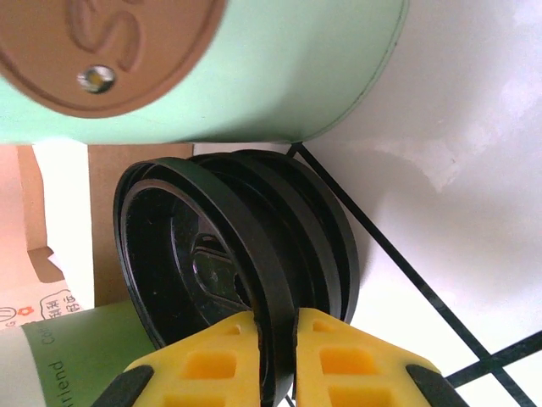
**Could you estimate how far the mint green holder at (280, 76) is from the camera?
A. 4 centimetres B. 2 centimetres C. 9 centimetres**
C.

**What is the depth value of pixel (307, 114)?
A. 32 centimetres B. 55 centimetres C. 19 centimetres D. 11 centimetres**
D.

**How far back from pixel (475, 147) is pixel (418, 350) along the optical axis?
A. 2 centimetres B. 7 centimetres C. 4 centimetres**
A.

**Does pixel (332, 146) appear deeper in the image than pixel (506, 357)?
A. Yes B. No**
A.

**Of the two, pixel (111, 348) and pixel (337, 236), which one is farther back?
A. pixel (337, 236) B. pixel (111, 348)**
B.

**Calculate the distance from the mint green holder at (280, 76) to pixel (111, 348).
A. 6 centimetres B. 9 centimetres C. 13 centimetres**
C.

